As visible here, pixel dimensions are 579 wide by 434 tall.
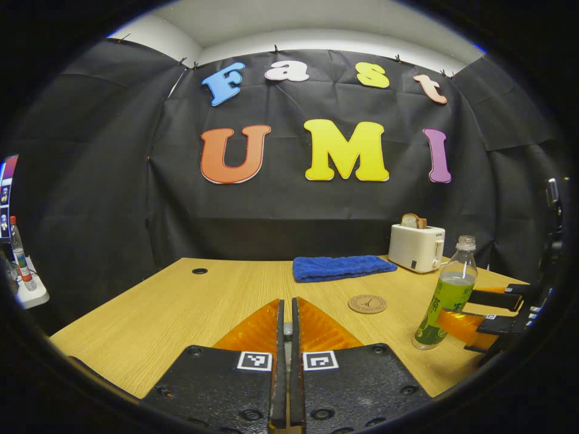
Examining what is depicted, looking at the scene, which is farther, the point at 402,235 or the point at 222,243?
the point at 222,243

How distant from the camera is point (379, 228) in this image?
26.31 inches

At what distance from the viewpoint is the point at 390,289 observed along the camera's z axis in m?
0.41

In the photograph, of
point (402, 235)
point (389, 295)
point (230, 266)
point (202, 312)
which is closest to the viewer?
point (202, 312)

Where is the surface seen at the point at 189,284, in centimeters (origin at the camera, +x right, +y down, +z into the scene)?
(-27.9, 21.1, 45.3)

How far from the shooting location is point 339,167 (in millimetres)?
674

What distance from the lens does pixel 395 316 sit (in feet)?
0.97

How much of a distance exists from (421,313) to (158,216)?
97.9 centimetres

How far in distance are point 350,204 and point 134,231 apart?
0.88 meters

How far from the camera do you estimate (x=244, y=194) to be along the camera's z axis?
69.1 cm

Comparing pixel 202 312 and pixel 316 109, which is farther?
pixel 316 109

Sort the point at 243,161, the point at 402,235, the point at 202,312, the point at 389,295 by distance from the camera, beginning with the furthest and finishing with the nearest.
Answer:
the point at 243,161 → the point at 402,235 → the point at 389,295 → the point at 202,312

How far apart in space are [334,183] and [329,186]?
2.2 cm

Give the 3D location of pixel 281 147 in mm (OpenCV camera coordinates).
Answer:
(-30, -299, 691)

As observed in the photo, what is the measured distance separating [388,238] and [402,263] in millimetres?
148

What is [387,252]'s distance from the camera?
683 millimetres

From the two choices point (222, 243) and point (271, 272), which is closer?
point (271, 272)

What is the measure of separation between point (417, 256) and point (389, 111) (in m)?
0.70

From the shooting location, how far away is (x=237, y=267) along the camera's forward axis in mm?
618

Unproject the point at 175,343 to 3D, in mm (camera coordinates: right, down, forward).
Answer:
(-181, 231, 201)

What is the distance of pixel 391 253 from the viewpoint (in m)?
0.62

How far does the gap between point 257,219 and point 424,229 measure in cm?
56.9

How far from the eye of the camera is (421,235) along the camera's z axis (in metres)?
0.47
